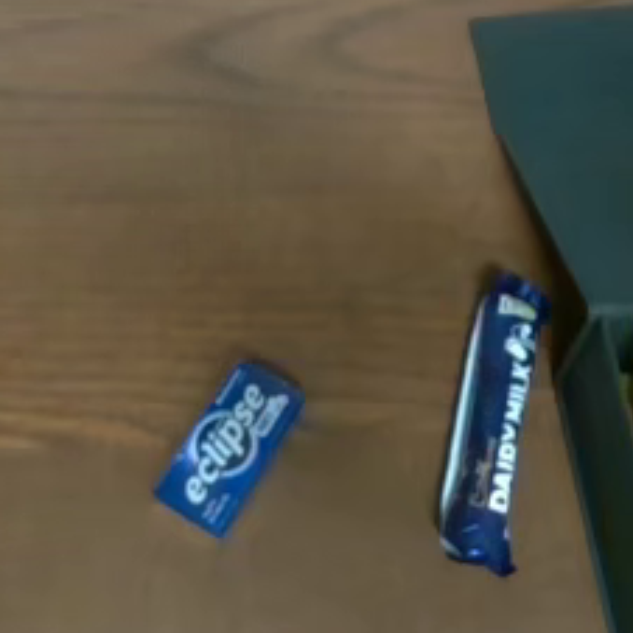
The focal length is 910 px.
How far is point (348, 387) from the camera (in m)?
0.47
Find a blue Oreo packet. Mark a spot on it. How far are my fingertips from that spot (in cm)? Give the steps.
Where the fingertips would meet: pixel (258, 558), depth ≈ 9.5 cm
Blue Oreo packet: pixel (225, 455), depth ≈ 42.8 cm
Forward = object depth - fingertip depth = 42.8 - 9.5 = 33.3 cm
Right of the fingertips ≈ -1.9 cm
Down from the fingertips ≈ 6.9 cm
Distance = sqrt(forward^2 + right^2 + down^2) = sqrt(33.3^2 + (-1.9)^2 + 6.9^2) = 34.1 cm
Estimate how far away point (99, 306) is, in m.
0.50
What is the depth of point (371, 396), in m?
0.46
